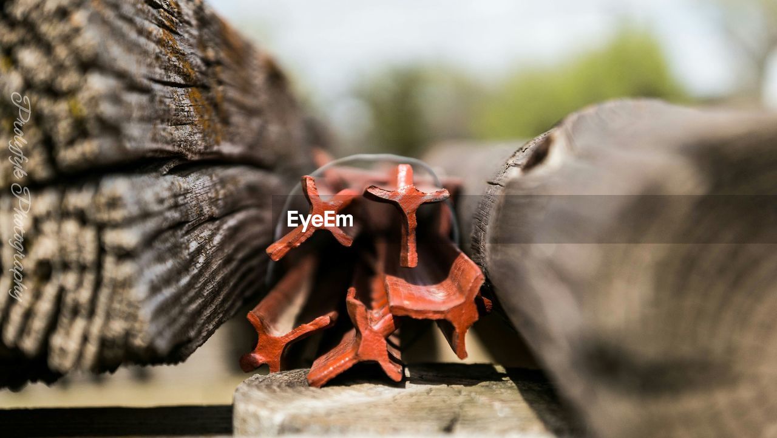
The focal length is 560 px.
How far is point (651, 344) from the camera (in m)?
0.203
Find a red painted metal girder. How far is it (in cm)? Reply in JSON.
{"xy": [362, 335], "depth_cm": 26.7}
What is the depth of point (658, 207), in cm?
20.1
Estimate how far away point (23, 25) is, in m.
0.234
